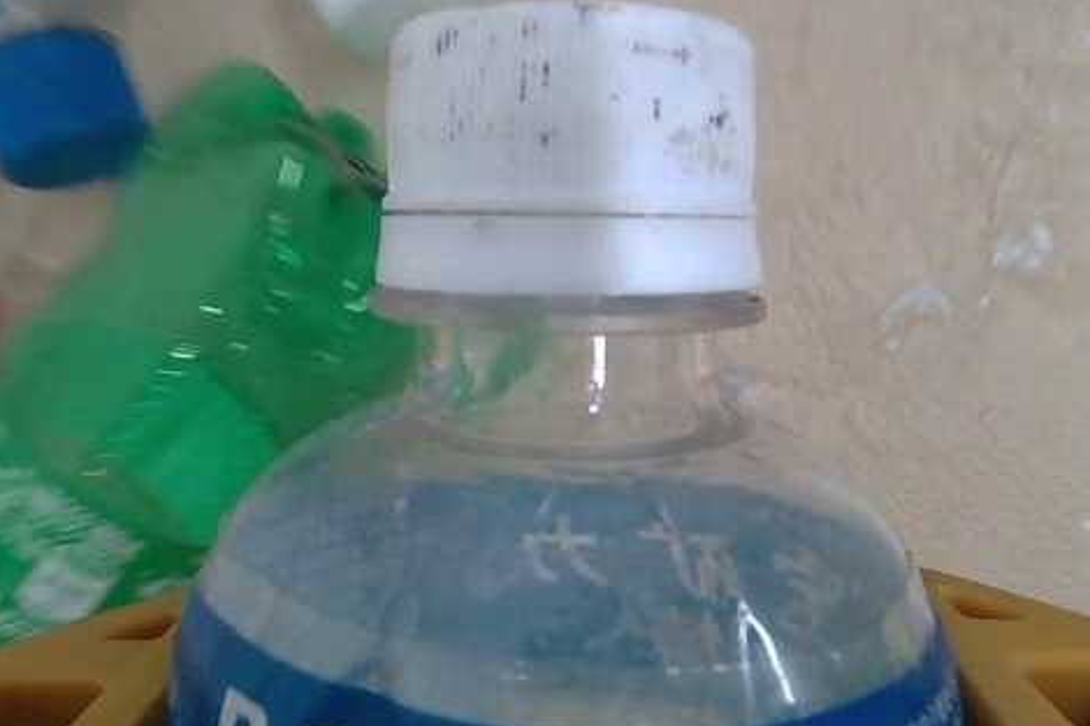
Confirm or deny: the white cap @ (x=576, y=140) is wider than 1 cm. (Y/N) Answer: Y
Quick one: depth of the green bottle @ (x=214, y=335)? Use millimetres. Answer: approx. 145 mm
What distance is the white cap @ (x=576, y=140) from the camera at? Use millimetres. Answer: approx. 69 mm
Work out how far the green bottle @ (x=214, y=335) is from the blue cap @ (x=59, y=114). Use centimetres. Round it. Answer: approx. 6 cm
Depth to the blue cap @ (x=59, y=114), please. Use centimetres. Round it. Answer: approx. 17 cm
